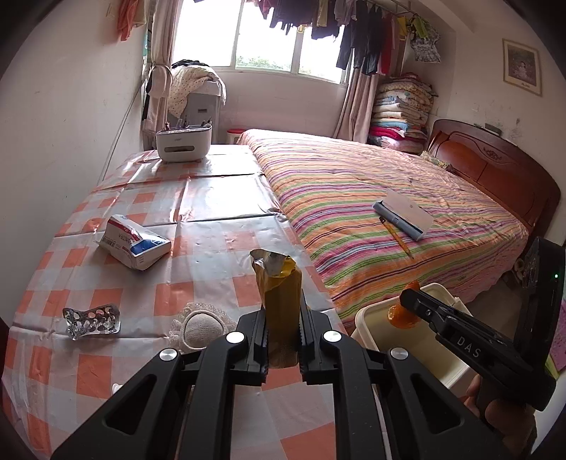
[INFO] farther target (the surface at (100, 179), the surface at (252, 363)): The surface at (100, 179)
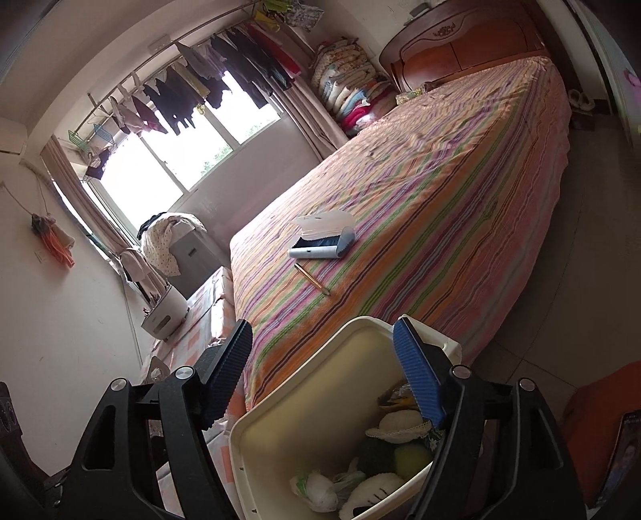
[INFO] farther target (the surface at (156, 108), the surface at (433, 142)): The surface at (156, 108)
